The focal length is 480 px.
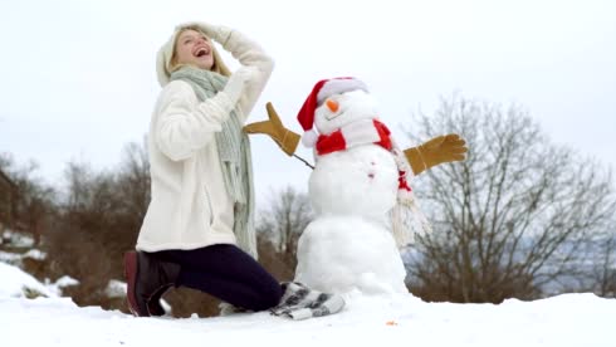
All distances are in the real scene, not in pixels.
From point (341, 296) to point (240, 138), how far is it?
39.2 inches

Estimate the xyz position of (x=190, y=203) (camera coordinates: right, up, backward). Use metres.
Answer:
(-0.55, -0.14, -2.21)

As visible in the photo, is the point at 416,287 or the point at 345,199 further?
the point at 416,287

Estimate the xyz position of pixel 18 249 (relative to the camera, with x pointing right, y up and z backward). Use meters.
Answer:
(-12.33, -3.23, -19.96)

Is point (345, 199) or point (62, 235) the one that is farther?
point (62, 235)

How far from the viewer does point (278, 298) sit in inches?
90.9

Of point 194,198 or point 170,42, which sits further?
point 170,42

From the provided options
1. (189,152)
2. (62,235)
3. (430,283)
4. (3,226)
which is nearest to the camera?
(189,152)

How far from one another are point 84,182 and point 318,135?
27666 mm

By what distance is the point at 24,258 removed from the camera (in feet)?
52.8

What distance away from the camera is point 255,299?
227cm

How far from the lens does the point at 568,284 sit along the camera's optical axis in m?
11.9

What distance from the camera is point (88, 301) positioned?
38.8ft

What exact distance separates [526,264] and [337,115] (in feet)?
36.1

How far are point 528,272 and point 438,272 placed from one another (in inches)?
89.6

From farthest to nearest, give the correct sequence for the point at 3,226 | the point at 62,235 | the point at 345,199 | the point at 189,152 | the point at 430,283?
the point at 3,226, the point at 62,235, the point at 430,283, the point at 345,199, the point at 189,152

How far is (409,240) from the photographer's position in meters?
2.86

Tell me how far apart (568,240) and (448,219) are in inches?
119

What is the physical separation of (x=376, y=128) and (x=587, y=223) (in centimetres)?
1109

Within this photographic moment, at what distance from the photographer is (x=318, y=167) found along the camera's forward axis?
2822 millimetres

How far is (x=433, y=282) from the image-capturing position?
11.9 meters

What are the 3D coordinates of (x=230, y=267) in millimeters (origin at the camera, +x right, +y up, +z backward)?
(-358, -433, -2201)

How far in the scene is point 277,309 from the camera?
222 centimetres
